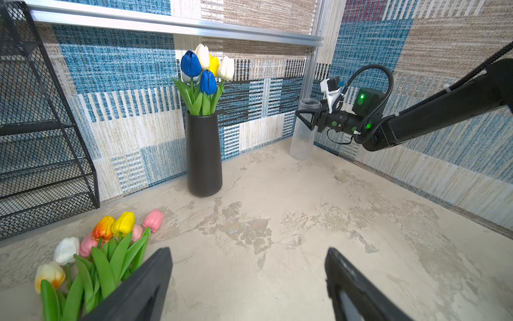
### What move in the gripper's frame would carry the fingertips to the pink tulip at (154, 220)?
left by 19.7 centimeters / down by 20.5 centimeters / forward by 23.1 centimeters

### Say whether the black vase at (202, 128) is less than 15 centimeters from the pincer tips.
no

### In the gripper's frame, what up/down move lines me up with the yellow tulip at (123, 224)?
down by 17.5 centimeters

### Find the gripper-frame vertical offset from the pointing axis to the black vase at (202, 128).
down by 4.6 centimeters

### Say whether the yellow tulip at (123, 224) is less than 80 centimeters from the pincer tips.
yes

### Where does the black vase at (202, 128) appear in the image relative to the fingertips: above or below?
above

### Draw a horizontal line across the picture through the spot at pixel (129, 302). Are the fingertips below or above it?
above

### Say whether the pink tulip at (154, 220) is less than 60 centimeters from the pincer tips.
yes

